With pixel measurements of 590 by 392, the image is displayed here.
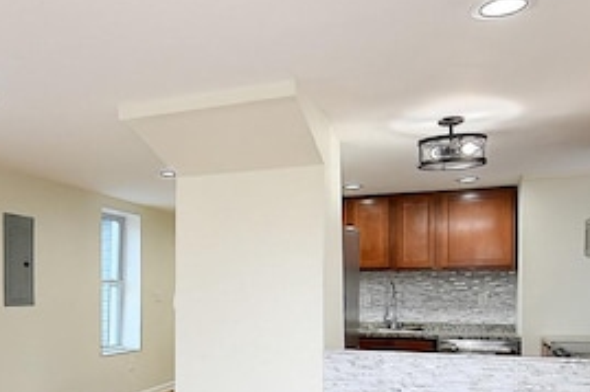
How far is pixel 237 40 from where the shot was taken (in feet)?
8.72

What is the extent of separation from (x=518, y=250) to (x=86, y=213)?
3.98 metres

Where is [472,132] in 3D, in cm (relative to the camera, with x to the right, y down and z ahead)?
(103, -35, 441)

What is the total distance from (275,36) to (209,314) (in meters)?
1.79

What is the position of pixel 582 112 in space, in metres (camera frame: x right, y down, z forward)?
(1.50, -0.41, 4.07)

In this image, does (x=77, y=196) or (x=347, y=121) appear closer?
(x=347, y=121)

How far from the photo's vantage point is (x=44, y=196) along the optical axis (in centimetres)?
543

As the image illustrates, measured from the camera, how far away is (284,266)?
3712mm

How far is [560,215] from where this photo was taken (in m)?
6.24

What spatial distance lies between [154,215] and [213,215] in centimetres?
387

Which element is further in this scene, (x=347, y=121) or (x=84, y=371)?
(x=84, y=371)

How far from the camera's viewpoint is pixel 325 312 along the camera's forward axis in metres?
3.71

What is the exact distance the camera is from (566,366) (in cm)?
338

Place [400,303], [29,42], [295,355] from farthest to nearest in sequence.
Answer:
[400,303] > [295,355] > [29,42]

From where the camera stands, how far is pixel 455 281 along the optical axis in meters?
6.83

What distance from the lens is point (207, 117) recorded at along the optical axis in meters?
3.34

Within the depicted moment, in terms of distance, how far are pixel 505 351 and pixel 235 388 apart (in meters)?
2.84

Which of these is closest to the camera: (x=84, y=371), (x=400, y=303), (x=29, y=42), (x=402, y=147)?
(x=29, y=42)

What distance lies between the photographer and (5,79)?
288 cm

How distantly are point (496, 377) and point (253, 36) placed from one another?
208 cm

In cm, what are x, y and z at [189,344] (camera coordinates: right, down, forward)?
(-64, 91, 380)

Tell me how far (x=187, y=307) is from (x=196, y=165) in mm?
855

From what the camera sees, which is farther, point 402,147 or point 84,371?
point 84,371
